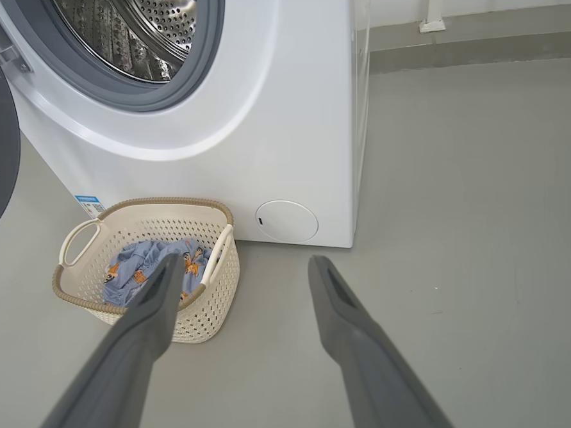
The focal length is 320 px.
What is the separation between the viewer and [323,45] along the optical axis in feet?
1.095

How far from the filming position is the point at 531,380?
40.7cm

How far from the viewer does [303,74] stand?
0.358 metres

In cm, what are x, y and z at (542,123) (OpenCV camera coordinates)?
(53.6, -19.0, 74.2)

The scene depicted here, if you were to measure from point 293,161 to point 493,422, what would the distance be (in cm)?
37.7

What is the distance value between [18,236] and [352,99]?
90.2 centimetres

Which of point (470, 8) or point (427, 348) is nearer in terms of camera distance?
point (427, 348)

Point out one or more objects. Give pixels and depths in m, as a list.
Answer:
- machine (297, 118): 0.400 m
- basket (205, 314): 0.438 m

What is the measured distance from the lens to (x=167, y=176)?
0.526m

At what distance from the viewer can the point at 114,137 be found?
1.652ft

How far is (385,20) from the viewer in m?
1.075

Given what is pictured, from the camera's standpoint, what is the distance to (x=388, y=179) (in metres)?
0.692

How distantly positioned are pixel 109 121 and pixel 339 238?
41.8cm

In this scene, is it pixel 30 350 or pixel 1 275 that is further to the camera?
pixel 1 275

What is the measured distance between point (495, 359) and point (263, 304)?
0.308 meters

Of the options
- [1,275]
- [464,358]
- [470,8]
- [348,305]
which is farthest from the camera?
[470,8]

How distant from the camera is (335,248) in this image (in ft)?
1.917

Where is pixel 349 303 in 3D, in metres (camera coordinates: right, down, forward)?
(0.017, 0.024, 0.090)
